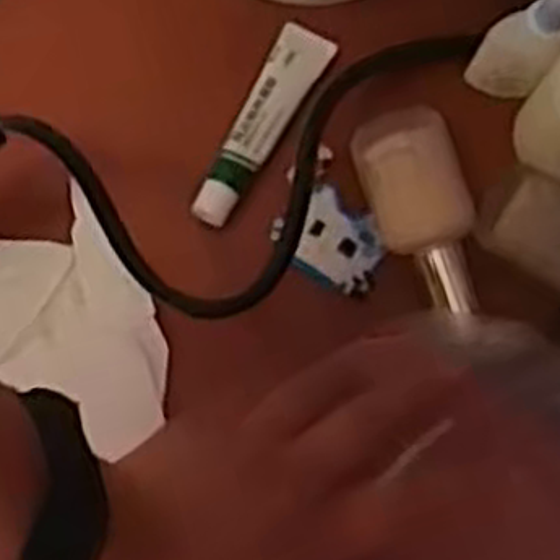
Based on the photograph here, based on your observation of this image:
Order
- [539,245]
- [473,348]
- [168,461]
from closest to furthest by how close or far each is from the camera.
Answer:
[168,461], [473,348], [539,245]

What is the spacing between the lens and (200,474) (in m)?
0.410

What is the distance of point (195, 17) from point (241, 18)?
0.023 metres

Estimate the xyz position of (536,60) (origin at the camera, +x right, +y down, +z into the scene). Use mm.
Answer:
(120, -103, 554)

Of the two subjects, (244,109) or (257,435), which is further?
(244,109)

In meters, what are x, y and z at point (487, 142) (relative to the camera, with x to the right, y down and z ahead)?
(0.106, -0.071, 0.606)

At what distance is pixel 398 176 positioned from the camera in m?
0.566

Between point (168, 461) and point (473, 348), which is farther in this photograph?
point (473, 348)

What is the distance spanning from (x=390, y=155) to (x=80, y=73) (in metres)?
0.163

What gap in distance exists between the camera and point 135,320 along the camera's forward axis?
0.568m

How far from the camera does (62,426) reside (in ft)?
1.132

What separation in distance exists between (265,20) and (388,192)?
0.113m

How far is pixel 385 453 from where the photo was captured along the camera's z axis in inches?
17.27

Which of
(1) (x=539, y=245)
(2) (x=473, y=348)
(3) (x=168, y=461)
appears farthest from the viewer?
(1) (x=539, y=245)

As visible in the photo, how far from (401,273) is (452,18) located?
131 millimetres

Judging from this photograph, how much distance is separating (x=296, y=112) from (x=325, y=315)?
101mm

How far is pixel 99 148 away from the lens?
0.586 meters

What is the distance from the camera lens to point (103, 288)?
1.871ft

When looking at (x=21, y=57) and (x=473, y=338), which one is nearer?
(x=473, y=338)

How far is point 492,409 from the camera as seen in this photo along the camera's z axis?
1.663ft

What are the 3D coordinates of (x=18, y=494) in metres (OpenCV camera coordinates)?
(-0.070, 0.057, 0.318)

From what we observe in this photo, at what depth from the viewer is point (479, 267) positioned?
57.8 centimetres

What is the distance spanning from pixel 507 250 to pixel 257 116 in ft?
0.448
